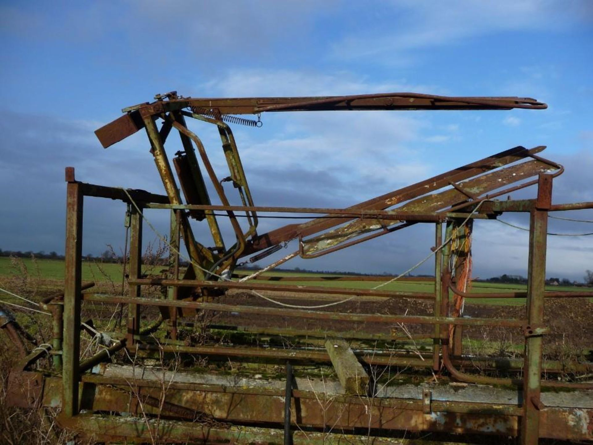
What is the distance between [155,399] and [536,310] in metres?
3.05

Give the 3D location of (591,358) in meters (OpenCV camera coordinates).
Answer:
(3.46, 1.59, 6.32)

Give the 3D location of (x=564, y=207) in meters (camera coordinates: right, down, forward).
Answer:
(1.93, -0.11, 3.88)

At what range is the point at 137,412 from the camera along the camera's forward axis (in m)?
4.41

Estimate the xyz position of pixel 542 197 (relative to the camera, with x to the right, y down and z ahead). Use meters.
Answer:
(1.74, -0.18, 3.83)

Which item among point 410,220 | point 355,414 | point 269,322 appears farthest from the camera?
point 269,322

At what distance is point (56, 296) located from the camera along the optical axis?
15.7 feet

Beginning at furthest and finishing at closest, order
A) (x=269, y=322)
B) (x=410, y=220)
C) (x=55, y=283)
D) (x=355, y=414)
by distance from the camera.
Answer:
(x=55, y=283) > (x=269, y=322) > (x=410, y=220) > (x=355, y=414)

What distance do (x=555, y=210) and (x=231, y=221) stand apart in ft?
10.6

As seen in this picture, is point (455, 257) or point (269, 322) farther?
point (269, 322)

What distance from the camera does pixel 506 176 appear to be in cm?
559

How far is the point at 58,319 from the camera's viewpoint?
454 centimetres

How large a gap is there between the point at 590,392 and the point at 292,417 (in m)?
2.49

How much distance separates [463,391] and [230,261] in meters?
2.81

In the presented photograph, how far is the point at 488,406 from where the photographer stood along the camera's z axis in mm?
4059

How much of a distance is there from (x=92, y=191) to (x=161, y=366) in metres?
1.79

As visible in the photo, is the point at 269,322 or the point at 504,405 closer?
the point at 504,405

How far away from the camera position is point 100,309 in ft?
47.2

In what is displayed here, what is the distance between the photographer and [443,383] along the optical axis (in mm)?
4645

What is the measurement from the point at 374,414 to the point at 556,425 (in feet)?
4.42

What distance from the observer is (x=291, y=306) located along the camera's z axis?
5102 millimetres

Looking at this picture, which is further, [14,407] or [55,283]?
[55,283]

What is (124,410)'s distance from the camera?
4469 millimetres
